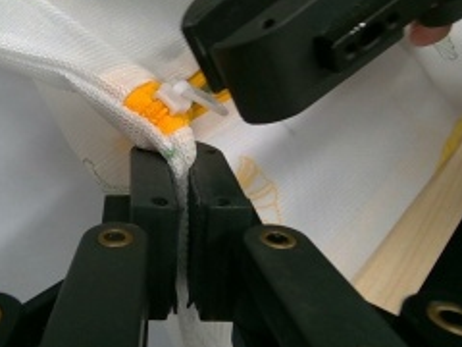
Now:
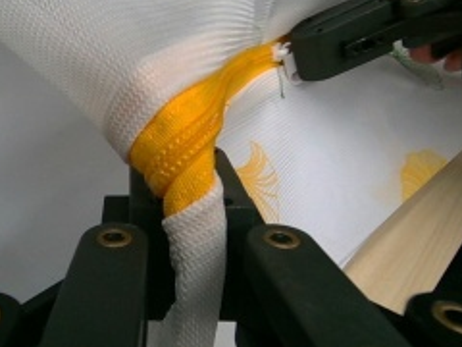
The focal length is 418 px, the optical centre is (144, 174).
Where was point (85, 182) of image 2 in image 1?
[45, 168]
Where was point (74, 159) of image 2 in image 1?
[32, 145]
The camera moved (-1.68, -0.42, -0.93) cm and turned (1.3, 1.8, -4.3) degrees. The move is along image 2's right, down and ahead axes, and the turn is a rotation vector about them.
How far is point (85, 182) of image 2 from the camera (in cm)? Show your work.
Match in image 1: (45, 168)
Lens distortion: small
Without the rotation = (45, 168) rotated by (-1.3, -1.8, 4.3) degrees = (31, 170)
Disparity in x = 31 - 85 = -54 px
Pixels from centre = 31 - 144 = -113 px
Depth = (focal length × move right - pixels from centre × move ahead) / disparity = (418 × (-1.68) - (-113) × (-0.93)) / (-54) = (-702.24 - 105.09) / (-54) = -807.33 / (-54) = 15.0 cm
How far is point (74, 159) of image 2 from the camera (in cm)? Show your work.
Match in image 1: (32, 145)
Lens distortion: small
Without the rotation = (32, 145) rotated by (-1.3, -1.8, 4.3) degrees = (20, 145)
Disparity in x = 20 - 74 = -54 px
Pixels from centre = 20 - 144 = -124 px
Depth = (focal length × move right - pixels from centre × move ahead) / disparity = (418 × (-1.68) - (-124) × (-0.93)) / (-54) = (-702.24 - 115.32) / (-54) = -817.56 / (-54) = 15.1 cm
